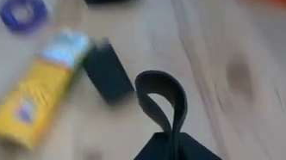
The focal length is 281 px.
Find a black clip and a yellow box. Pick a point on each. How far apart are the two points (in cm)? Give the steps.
Black clip: at (109, 72), depth ≈ 18.3 cm
Yellow box: at (35, 99), depth ≈ 18.6 cm
Difference in the image plane ≈ 5.3 cm
Depth difference = 18.6 - 18.3 = 0.3 cm
Total distance = √(difference in the image plane² + depth difference²) = √(5.3² + 0.3²) = 5.3 cm
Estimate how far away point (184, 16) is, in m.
0.239
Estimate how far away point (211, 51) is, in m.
0.212
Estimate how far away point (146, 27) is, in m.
0.239
